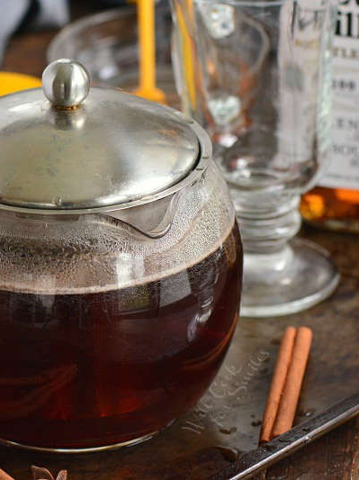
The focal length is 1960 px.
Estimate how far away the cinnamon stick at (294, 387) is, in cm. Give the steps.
Edge pixels: (306, 327), (280, 434)
Actual size ≈ 4.7 cm
Size in the image = √((306 − 280)² + (434 − 327)²) = 110 px
Depth = focal length × actual size ÷ size in the image = 1960 × 4.7 ÷ 110 = 83.7 cm
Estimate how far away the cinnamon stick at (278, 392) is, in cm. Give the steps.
Edge pixels: (291, 326), (263, 443)
Actual size ≈ 5.1 cm
Size in the image = √((291 − 263)² + (443 − 326)²) = 120 px
Depth = focal length × actual size ÷ size in the image = 1960 × 5.1 ÷ 120 = 83.3 cm
